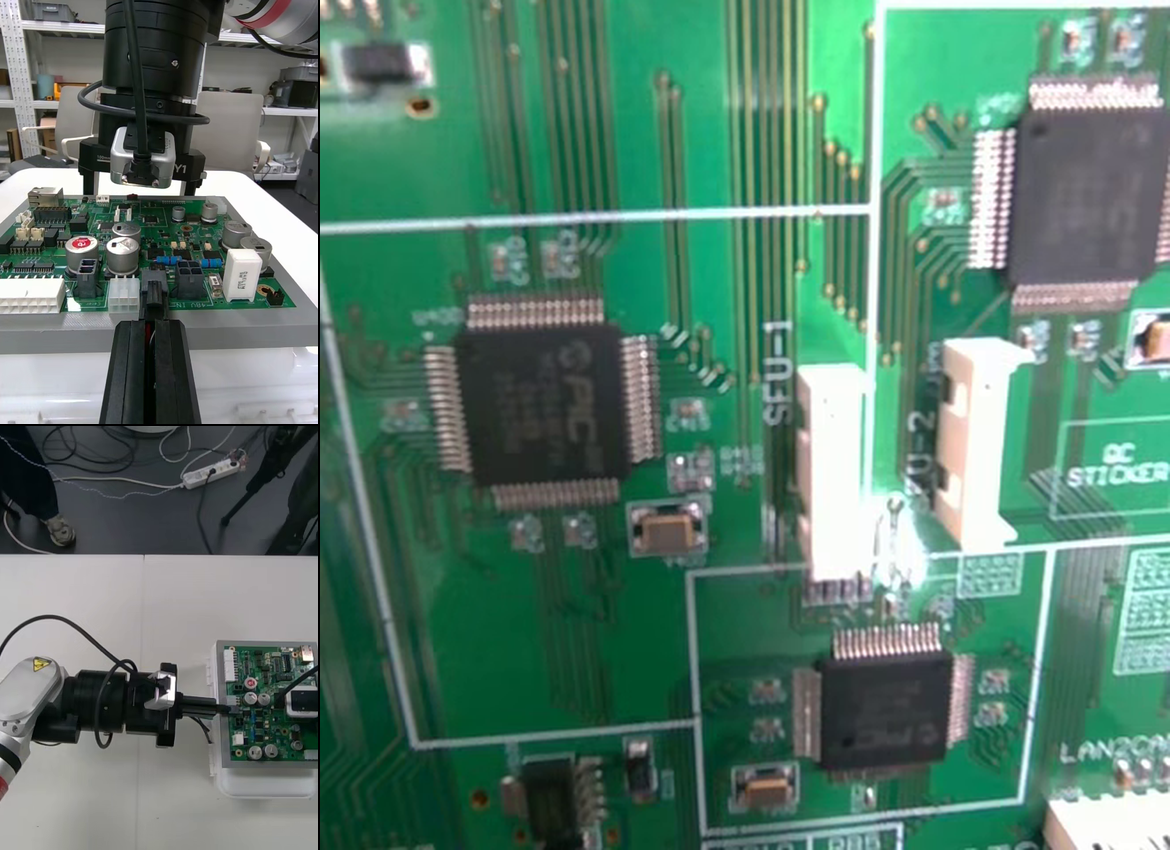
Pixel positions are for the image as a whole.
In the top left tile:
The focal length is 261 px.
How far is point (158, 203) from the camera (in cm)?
23.3
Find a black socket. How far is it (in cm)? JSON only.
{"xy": [189, 276], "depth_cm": 11.8}
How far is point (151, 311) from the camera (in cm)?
10.7
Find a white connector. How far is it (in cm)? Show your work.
Pixel: (122, 292)
Opposite edges: (123, 278), (123, 313)
Span in pixels = 313 - 278 = 35 px
Real span ~ 1.5 cm
Distance from the camera = focal length * real span / span in pixels = 261 * 1.5 / 35 = 11.2 cm
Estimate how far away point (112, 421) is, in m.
0.067
